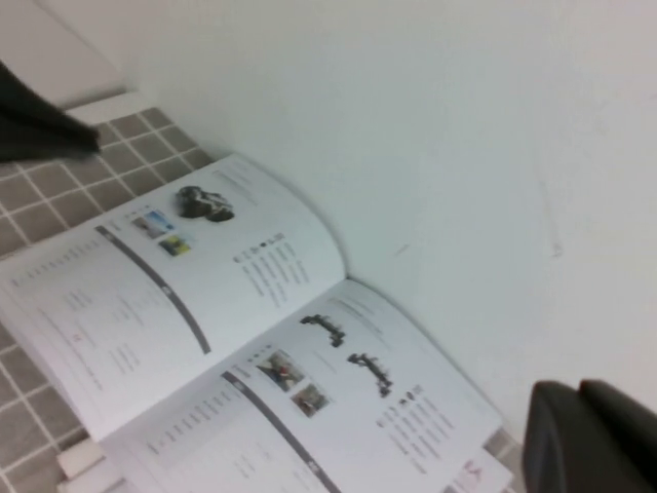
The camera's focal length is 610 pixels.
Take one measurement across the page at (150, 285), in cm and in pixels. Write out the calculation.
True size ≈ 30.1 cm
Opposite edges: (36, 360), (291, 195)
Size in pixels = √((291 − 36)² + (360 − 195)²) = 304 px
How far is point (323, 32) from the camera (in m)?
0.54
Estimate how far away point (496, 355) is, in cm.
55.7
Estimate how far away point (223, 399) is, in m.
0.51
